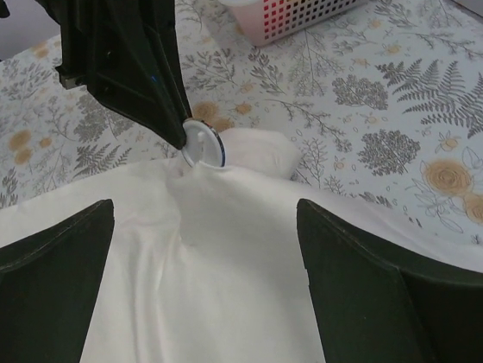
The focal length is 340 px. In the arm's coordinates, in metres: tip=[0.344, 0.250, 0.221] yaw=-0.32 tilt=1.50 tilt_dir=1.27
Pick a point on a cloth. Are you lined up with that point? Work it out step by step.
Cloth: at (203, 287)
Where the gripper would land if it went straight down: (259, 310)
Error right in the image ≈ -0.052 m
Error up in the image ≈ 0.024 m
Image right, in the arm's axes = (cos(yaw), sin(yaw)) = (cos(-0.32), sin(-0.32)) = (0.949, -0.315)
Image up, in the arm's axes = (-sin(yaw), cos(yaw)) = (0.315, 0.949)
Move = error right · image right + error up · image up = -0.052 · (0.949, -0.315) + 0.024 · (0.315, 0.949) = (-0.042, 0.039) m
Goal = tip + move = (0.344, 0.250) + (-0.042, 0.039) = (0.302, 0.289) m
Distance to move = √((-0.042)² + 0.039²) = 0.057 m
Lined up (within 0.02 m)? 0.057 ≥ 0.02, so no
